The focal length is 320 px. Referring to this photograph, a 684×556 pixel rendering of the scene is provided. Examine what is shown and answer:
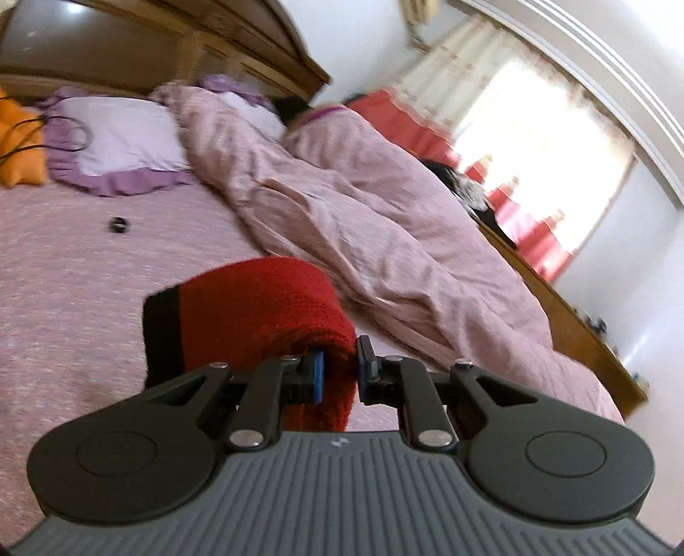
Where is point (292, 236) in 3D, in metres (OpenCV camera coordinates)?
(-0.100, -0.067, 0.648)

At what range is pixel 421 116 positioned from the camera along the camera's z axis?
2.372 metres

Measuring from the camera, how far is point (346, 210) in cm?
70.6

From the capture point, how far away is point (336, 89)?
2073 mm

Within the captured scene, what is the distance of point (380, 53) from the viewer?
2.127 meters

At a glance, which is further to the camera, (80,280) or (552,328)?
(552,328)

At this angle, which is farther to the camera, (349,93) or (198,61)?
(349,93)

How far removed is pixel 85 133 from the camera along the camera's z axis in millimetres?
466

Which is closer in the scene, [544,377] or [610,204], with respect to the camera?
[544,377]

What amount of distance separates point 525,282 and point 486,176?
3.210ft

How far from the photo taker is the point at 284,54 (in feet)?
4.414

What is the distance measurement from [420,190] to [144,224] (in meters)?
0.892

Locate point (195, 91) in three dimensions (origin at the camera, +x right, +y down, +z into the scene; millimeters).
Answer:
(-458, -557, 817)

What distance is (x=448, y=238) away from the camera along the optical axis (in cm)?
113.1

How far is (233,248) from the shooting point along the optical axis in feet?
1.963

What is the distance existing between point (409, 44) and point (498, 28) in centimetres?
87.0

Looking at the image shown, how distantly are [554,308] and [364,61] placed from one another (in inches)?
93.86
